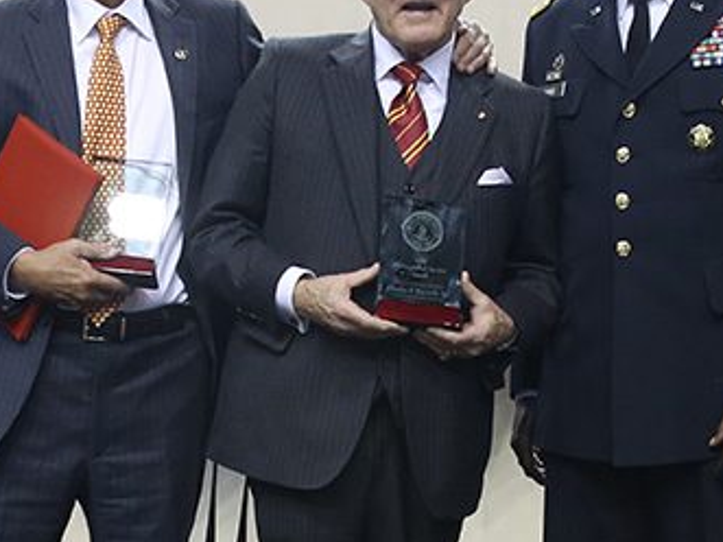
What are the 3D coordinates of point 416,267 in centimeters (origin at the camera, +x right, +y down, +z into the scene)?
(8, 0, 298)

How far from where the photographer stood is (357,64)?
3.13 m

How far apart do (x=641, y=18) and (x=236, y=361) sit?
0.86 meters

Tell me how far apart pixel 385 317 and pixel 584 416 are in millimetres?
424

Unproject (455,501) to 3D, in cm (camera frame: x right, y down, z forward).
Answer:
(14, 36, 307)

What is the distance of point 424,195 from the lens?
10.1 ft

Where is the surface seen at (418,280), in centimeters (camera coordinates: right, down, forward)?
(8, 2, 297)

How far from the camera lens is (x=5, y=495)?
3.13 meters

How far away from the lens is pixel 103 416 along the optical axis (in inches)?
123

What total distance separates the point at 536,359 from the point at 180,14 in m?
0.82

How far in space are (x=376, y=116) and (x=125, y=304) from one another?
0.50 m

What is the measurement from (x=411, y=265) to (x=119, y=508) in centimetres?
63

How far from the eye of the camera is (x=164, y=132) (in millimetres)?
3228

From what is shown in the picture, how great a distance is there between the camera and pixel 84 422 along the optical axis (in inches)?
123

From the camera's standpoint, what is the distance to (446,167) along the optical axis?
10.2 ft

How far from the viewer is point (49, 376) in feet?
10.3

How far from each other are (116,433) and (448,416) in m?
0.53

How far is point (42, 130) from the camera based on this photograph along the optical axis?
314cm
